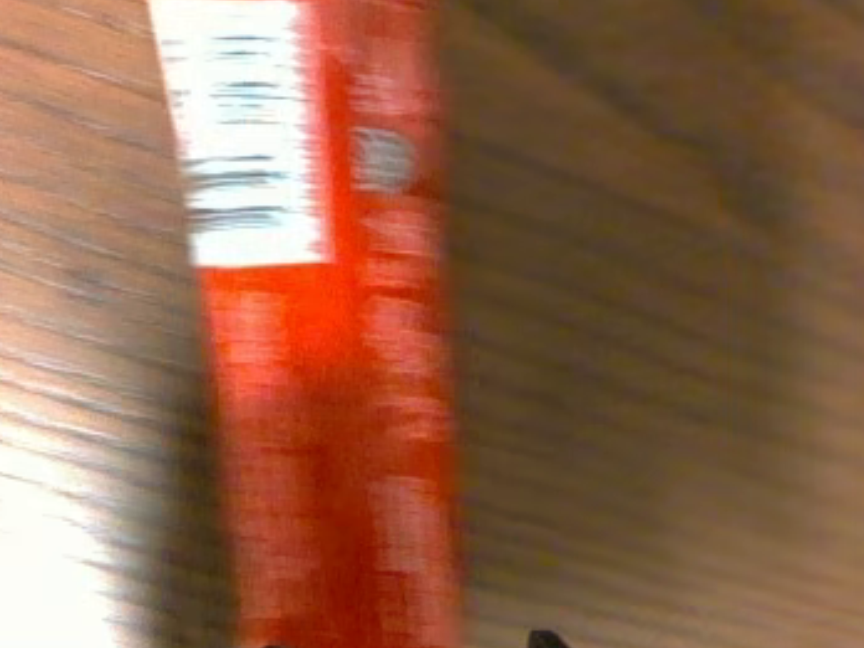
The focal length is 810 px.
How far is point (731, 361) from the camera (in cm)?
11.9
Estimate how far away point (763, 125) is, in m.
0.117
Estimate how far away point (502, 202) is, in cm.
11.1
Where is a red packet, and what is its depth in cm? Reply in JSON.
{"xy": [291, 45], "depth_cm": 9.6}
